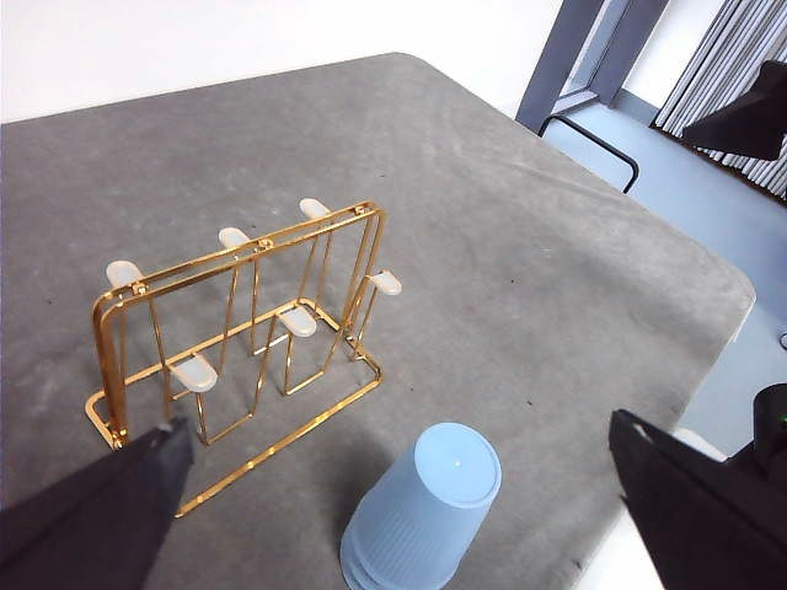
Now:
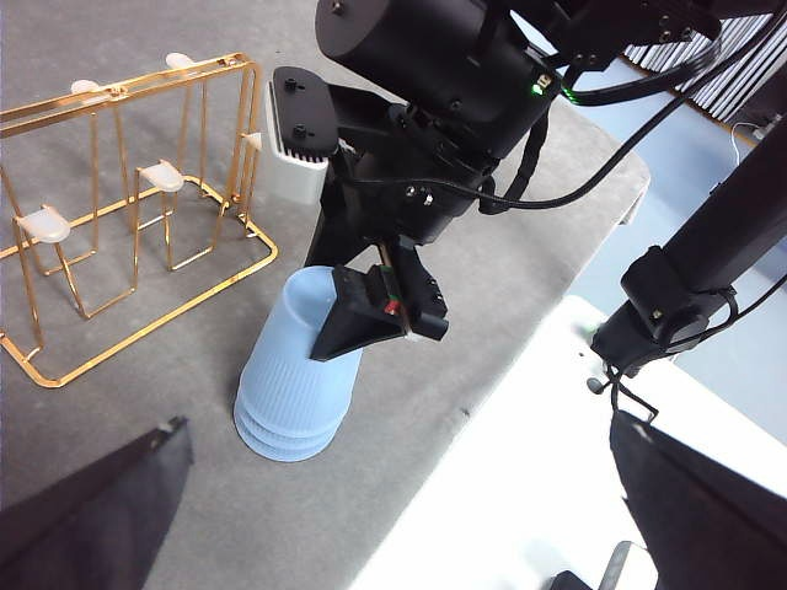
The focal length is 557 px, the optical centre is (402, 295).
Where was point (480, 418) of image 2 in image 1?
[593, 572]
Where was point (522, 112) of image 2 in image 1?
moved
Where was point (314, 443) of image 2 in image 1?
out of view
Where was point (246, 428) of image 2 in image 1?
[355, 575]
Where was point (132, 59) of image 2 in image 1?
[255, 187]
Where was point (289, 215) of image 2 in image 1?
[393, 337]
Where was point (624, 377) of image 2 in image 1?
hidden
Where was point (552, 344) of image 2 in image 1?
hidden
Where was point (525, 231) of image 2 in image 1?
[629, 355]
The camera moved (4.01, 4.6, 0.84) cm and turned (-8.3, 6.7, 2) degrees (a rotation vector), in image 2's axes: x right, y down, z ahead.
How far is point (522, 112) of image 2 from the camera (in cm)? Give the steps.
In image 1: it moved, so can't triangulate
Depth ≈ 28.4 cm
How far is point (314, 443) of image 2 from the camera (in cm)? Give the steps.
In image 1: out of view, so can't triangulate
Depth ≈ 42.6 cm
